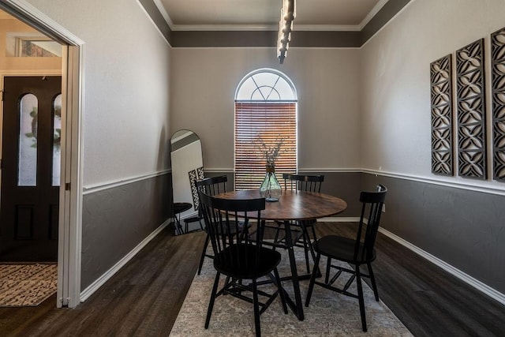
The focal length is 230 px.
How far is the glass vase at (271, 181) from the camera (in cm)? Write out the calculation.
Endpoints: (266, 166), (277, 201)
Actual size ≈ 35.9 cm
Apparent size = √((277 - 266)² + (201 - 166)²) = 37 px
Distance = focal length · actual size / apparent size = 230 · 35.9 / 37 = 223.2 cm
